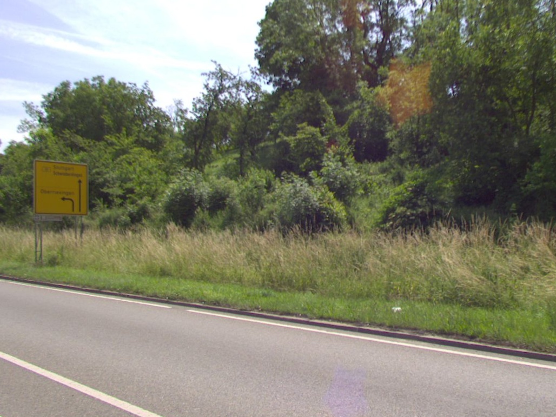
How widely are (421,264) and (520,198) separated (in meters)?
15.6

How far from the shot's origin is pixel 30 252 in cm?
2362

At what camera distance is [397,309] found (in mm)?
8380

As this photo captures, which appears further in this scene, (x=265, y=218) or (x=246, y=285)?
(x=265, y=218)

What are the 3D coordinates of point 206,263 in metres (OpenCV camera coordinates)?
(-2.05, 1.55, 15.71)

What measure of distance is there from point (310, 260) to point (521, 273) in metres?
5.08

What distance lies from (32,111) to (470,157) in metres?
63.5

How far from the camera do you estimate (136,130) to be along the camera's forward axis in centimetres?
5555

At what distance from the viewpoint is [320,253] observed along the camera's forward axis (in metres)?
12.1

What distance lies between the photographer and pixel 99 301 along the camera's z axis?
12.1 meters

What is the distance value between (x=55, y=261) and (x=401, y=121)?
120ft

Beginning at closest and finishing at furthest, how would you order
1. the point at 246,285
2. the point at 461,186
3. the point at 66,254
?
the point at 246,285 < the point at 66,254 < the point at 461,186

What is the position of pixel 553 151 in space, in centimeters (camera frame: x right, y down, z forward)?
(1172, -236, 2232)

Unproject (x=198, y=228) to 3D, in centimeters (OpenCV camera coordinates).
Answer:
(-438, 110, 3045)

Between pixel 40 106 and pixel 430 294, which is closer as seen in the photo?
pixel 430 294

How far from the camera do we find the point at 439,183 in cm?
2693

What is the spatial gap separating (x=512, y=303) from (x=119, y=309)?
24.2 ft

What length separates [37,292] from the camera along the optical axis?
14553 millimetres

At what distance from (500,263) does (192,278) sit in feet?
26.6

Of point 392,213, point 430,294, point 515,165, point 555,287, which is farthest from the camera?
point 515,165

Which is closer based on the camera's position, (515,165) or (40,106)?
(515,165)

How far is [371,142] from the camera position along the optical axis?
42.0m

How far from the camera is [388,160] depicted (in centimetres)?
3982
